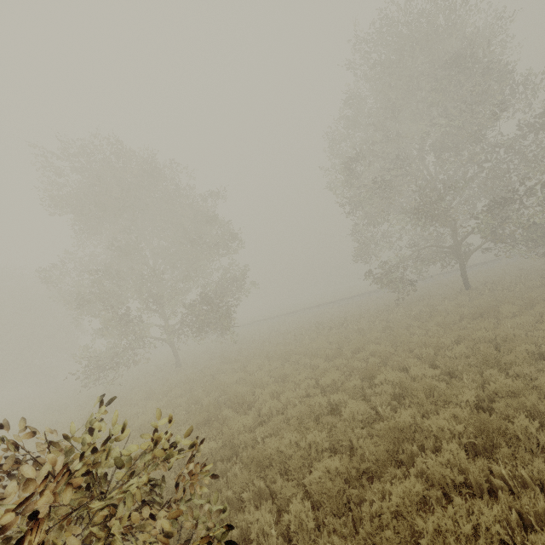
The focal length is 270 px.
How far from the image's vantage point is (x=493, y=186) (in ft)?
60.8

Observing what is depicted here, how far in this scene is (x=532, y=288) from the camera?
14859 millimetres

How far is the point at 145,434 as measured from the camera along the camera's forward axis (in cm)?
281

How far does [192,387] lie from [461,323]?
1264 centimetres

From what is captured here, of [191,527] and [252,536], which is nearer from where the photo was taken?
[191,527]

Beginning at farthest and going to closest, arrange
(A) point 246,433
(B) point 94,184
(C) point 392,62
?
(B) point 94,184 > (C) point 392,62 > (A) point 246,433

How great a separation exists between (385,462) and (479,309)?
11299mm

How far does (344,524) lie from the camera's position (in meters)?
4.33

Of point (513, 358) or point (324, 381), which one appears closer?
point (513, 358)

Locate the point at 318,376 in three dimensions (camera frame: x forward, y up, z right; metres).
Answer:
(10.49, -4.02, 1.75)

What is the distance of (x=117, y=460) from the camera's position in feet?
7.79

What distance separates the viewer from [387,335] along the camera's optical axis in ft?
44.3

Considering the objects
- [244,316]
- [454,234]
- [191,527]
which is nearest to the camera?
[191,527]

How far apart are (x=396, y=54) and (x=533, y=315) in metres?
16.4

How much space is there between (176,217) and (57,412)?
50.8 ft

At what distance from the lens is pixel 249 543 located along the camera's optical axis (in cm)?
446

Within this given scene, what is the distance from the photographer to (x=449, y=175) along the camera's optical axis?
15625 millimetres

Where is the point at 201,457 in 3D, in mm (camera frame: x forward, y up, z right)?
(6426, -4368, -1677)

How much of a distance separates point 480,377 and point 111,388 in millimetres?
22052

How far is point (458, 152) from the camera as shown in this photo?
55.2 feet

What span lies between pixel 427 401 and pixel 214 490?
16.7ft

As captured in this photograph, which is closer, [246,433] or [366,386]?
[246,433]

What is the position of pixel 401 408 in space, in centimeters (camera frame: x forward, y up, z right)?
(690, -344, 327)
